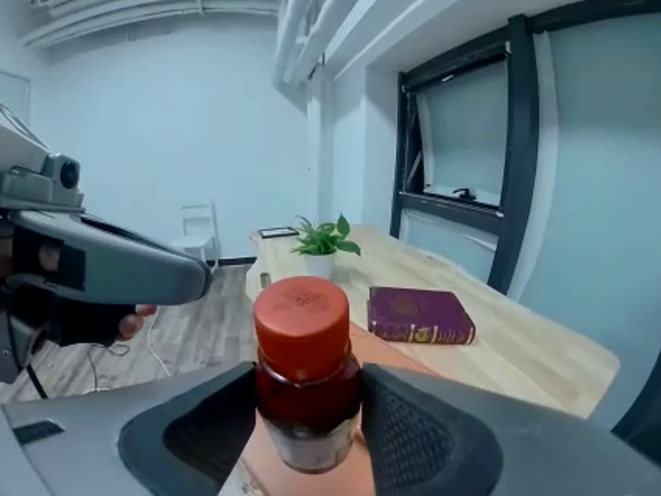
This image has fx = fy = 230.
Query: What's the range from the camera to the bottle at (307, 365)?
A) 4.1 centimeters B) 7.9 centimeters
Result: B
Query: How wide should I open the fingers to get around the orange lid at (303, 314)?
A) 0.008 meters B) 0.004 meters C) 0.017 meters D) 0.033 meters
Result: D
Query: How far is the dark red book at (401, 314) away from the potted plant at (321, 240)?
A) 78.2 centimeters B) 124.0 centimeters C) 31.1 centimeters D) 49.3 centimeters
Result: C
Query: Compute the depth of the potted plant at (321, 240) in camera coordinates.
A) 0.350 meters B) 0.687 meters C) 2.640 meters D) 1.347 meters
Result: B
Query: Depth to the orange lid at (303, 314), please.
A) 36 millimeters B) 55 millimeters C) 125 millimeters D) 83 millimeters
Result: D
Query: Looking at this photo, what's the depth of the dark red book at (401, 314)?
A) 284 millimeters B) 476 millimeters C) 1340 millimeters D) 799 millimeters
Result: B
